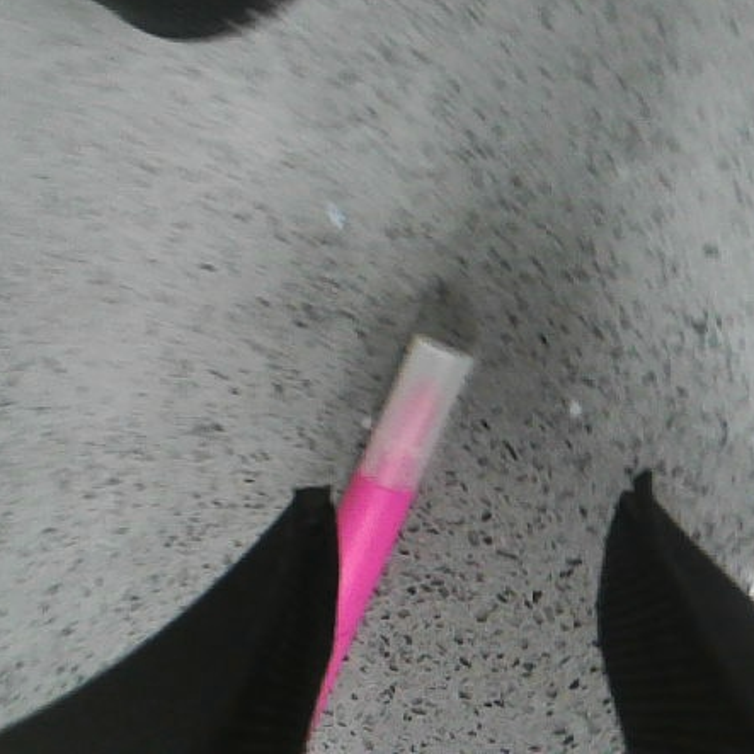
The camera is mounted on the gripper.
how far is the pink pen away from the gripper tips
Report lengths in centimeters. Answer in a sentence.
That's about 8.2 cm.
